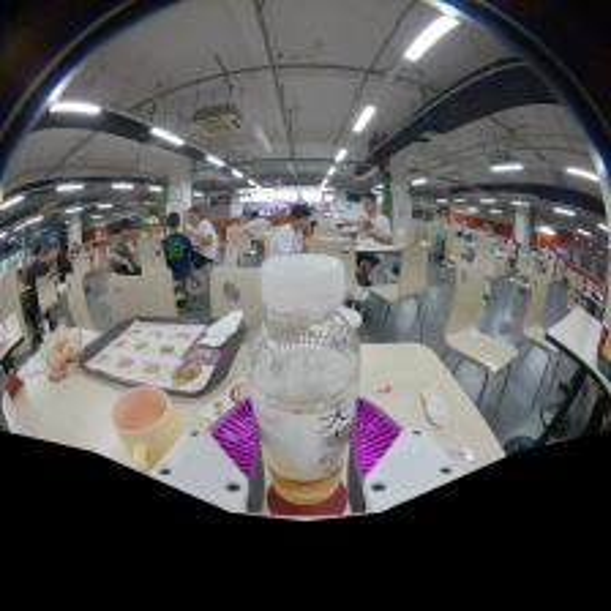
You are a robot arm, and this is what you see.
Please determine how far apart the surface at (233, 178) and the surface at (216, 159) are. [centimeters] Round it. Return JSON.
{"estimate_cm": 161}
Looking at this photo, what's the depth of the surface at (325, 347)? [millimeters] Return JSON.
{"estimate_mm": 91}
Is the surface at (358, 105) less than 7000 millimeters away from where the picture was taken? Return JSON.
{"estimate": true}
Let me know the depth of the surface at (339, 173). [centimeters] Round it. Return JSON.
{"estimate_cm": 731}
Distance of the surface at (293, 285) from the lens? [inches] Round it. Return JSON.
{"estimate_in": 3}
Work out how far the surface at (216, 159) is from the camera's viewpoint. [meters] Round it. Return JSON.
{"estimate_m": 5.33}
